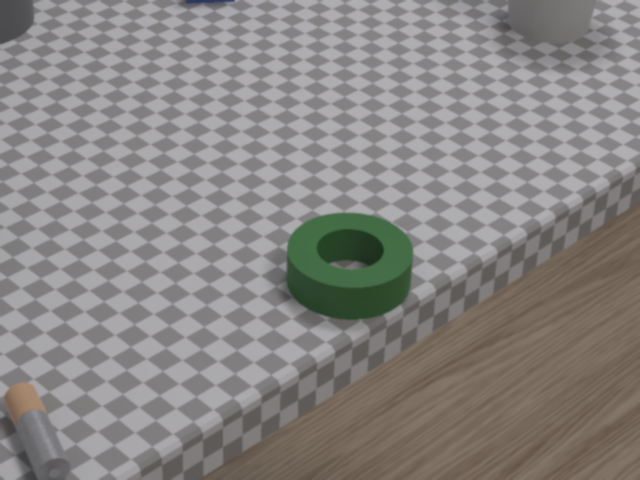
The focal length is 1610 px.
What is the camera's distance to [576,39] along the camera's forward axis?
38.16 inches

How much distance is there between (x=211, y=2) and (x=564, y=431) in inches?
41.93

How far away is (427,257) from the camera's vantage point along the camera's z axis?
2.584ft

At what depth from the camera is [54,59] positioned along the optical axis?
0.931 m

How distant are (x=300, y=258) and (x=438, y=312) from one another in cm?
7.7

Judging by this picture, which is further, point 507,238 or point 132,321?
point 507,238

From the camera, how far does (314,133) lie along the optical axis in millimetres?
876

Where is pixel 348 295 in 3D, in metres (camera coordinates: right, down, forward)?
(0.013, 0.025, 0.738)

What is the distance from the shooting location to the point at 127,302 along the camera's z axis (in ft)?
2.467

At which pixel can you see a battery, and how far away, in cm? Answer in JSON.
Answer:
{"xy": [36, 432], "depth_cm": 65.9}

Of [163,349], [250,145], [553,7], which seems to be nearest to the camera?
[163,349]

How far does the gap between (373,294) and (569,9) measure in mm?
291

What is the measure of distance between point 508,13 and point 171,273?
32.0 cm

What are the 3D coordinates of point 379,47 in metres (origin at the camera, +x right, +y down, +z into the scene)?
(0.035, -0.114, 0.955)

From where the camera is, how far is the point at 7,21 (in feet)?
3.080

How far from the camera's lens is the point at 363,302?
741 millimetres

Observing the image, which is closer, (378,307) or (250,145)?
(378,307)

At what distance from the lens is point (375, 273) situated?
745 mm
